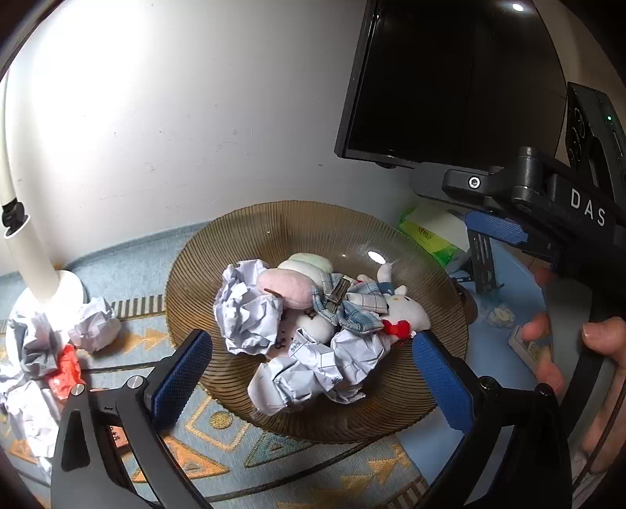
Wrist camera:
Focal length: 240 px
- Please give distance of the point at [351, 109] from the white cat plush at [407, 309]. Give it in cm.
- 18.7cm
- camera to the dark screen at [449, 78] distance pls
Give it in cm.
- 16.8cm
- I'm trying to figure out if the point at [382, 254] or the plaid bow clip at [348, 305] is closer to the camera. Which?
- The plaid bow clip at [348, 305]
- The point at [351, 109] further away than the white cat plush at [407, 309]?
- Nope
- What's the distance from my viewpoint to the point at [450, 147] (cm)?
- 22.6cm
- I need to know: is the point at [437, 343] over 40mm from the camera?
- Yep
